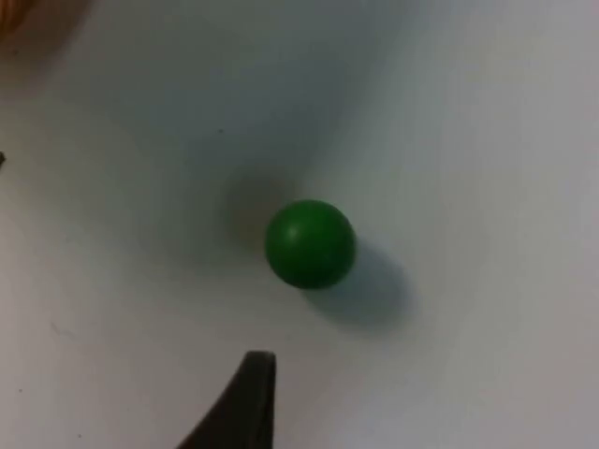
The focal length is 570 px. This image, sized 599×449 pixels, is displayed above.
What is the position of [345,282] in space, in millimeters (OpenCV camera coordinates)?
(24, 21, 288)

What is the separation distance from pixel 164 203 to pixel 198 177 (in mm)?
22

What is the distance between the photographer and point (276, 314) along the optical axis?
0.283 metres

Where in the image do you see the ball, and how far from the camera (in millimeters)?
(309,243), 249 millimeters

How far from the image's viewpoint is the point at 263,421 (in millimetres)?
90

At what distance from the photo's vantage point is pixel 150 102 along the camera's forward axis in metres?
0.296

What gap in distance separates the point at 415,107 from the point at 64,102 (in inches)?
7.17

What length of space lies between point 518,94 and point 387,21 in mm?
82

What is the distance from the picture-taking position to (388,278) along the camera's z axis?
0.290 meters

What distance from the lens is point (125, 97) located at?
295 millimetres

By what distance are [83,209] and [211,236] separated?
0.064 meters

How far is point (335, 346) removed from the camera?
0.926ft

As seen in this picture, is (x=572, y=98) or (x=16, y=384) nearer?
(x=16, y=384)

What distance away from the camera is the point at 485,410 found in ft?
0.925

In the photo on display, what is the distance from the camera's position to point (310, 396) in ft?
0.910

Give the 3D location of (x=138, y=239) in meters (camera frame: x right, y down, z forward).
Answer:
(-0.079, 0.000, 0.284)
